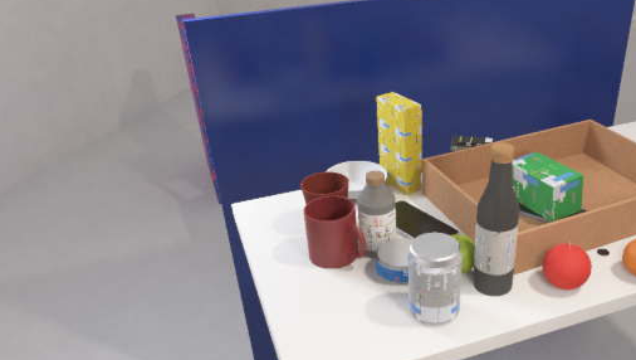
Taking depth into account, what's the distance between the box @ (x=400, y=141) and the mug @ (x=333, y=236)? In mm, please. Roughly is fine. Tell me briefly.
Just about 272 millimetres.
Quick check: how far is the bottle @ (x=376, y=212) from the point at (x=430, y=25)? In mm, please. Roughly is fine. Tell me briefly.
Around 652 millimetres, point to point.
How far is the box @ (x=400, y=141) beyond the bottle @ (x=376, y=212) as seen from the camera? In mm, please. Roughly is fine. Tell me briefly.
179 millimetres more distance.
